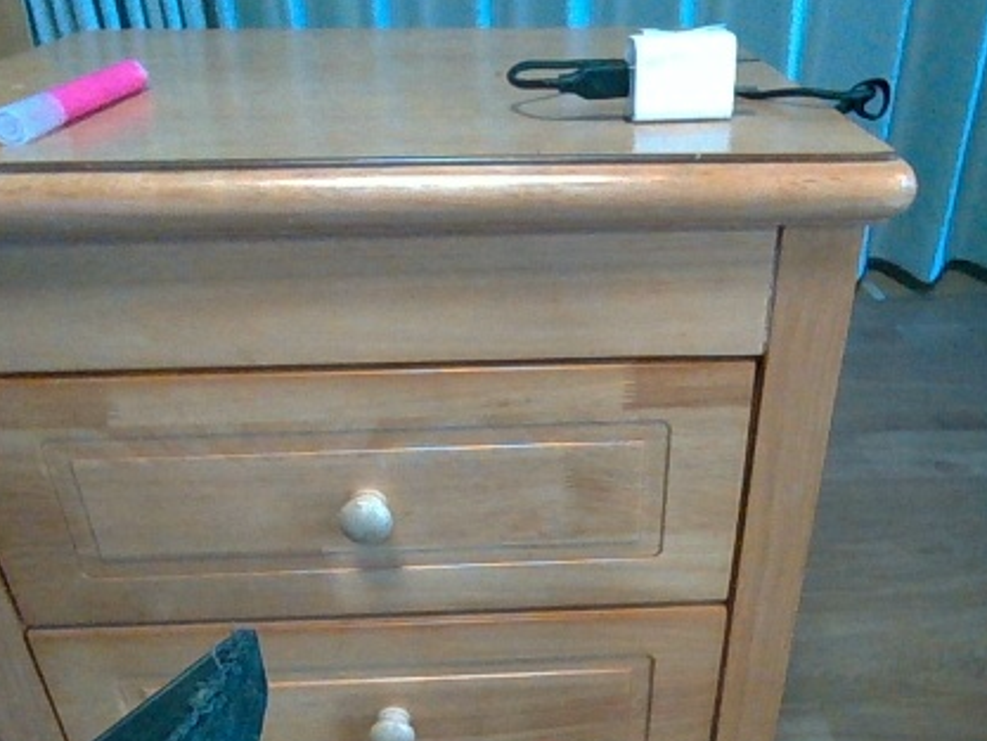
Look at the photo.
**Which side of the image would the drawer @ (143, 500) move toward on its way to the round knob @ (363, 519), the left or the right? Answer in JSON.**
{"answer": "right"}

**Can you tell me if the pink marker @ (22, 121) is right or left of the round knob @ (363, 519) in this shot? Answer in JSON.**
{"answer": "left"}

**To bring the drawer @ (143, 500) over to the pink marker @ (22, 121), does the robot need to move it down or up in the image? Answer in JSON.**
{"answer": "up"}

